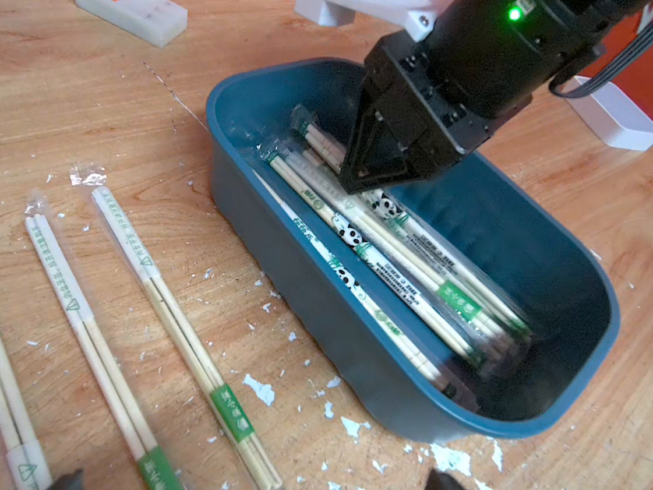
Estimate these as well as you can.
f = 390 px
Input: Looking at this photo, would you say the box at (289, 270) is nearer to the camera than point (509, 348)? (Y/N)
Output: Y
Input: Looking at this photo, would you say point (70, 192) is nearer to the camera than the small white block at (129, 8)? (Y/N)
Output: Y
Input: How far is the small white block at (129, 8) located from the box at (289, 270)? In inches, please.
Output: About 11.8 in.
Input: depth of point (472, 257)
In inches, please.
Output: It's roughly 12.4 in from the lens.
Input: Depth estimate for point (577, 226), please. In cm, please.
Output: It's roughly 42.2 cm from the lens.
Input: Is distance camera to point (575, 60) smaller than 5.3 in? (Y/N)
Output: N
